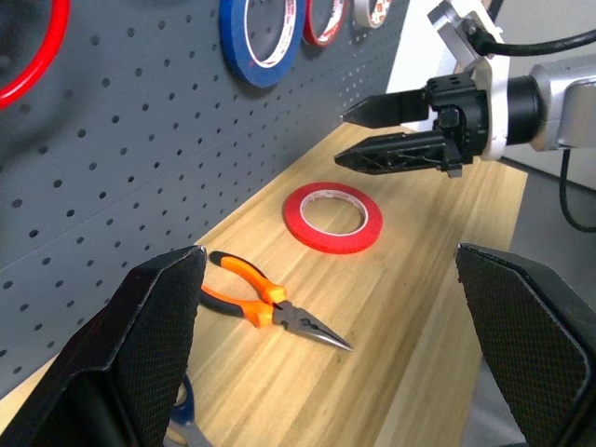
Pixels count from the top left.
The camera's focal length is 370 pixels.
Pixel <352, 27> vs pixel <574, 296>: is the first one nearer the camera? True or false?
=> false
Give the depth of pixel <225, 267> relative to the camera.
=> Depth: 0.355 meters.
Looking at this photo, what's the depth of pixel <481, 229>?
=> Around 0.435 meters.
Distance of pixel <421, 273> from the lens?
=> About 0.376 meters from the camera.
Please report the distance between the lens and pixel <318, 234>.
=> 0.393 meters, roughly.
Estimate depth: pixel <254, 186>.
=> 0.433 meters from the camera.
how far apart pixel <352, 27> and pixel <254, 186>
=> roughly 0.243 meters
